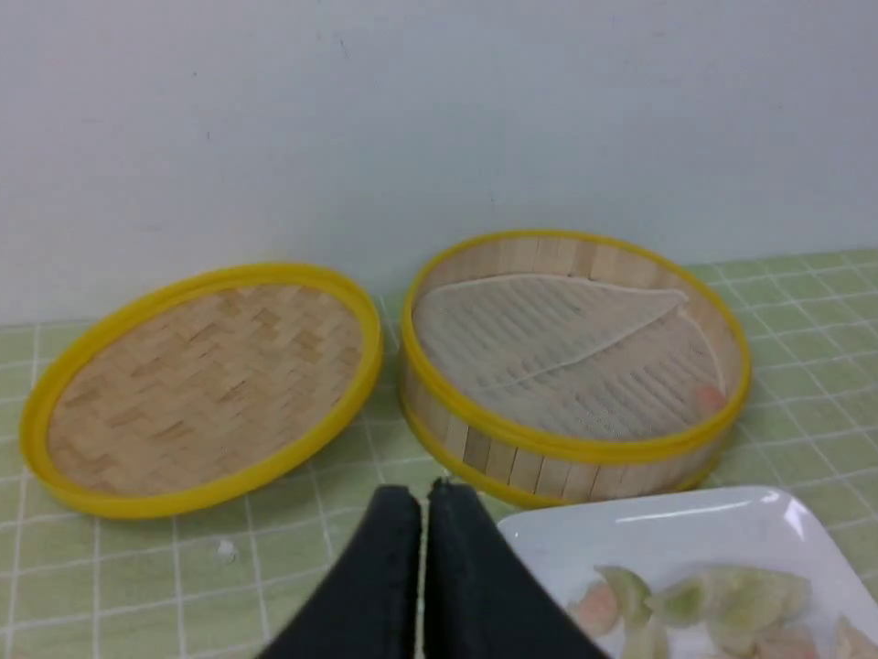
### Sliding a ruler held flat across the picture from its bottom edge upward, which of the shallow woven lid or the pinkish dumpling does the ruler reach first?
the pinkish dumpling

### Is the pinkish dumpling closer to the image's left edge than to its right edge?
no

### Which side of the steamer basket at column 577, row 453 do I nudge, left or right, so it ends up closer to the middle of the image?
right

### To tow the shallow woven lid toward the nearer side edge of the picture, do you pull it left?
yes

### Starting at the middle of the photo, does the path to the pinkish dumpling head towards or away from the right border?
towards

